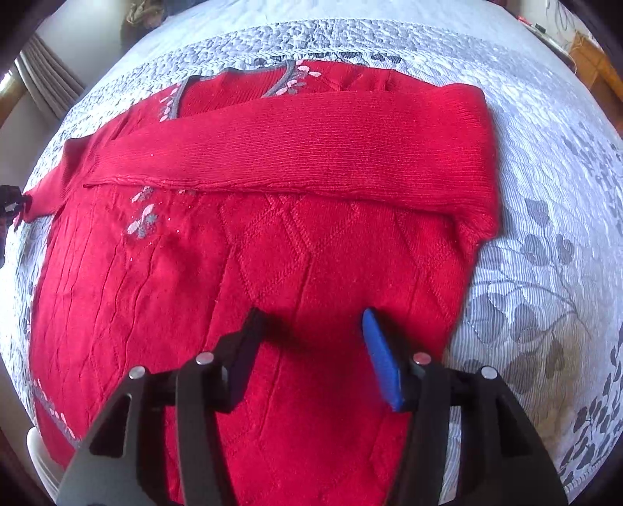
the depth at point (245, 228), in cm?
14.5 centimeters.
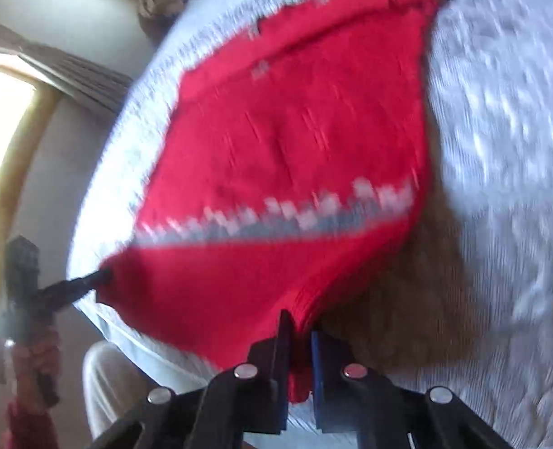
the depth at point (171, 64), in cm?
70.8 centimeters.
